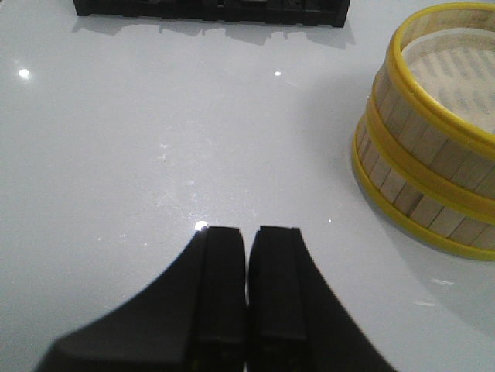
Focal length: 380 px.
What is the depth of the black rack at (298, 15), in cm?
56.5
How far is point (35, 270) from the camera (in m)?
0.317
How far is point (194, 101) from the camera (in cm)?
46.2
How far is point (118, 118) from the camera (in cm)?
43.6
